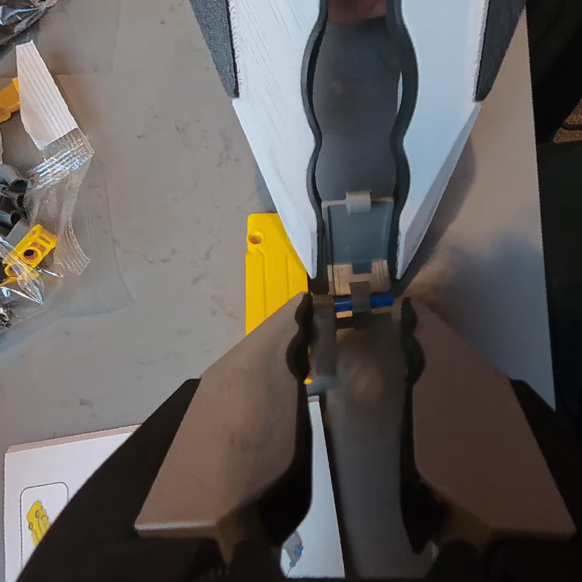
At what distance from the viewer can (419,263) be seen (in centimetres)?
16.6

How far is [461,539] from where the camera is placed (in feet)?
0.19

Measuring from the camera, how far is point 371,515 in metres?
0.14

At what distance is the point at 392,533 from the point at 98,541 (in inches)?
4.51

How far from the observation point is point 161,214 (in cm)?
19.4

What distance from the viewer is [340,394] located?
156mm

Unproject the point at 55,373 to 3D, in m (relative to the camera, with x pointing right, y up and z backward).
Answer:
(-0.095, -0.036, -0.180)

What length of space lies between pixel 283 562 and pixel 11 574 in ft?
0.34

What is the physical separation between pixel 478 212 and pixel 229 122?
122 mm

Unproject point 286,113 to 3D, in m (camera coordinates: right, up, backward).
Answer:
(0.000, 0.052, -0.126)

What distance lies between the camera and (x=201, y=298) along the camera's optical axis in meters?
0.18

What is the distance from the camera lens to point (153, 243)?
0.19 m

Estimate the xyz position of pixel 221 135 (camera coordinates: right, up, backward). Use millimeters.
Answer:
(-29, 70, -200)

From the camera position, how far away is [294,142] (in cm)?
12.9

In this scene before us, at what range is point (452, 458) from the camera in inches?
2.64
